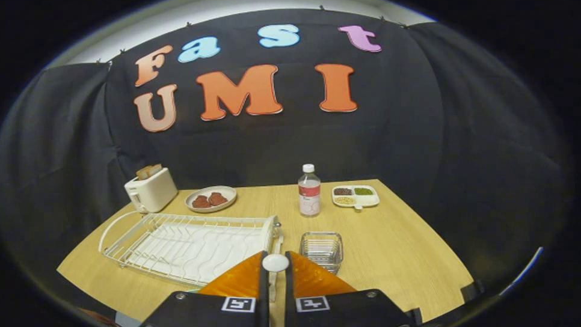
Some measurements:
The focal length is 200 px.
### Estimate the camera's range to the white toaster at pixel <151, 189>. Measure in mm.
587

### Estimate the camera's range to the wooden table at pixel <397, 244>. Measure in mm.
391

### Estimate the camera's range to the spot at <183, 177>. Measure in mm.
949

### Estimate the camera's range to the spot at <355, 261>. Measure in mm.
360

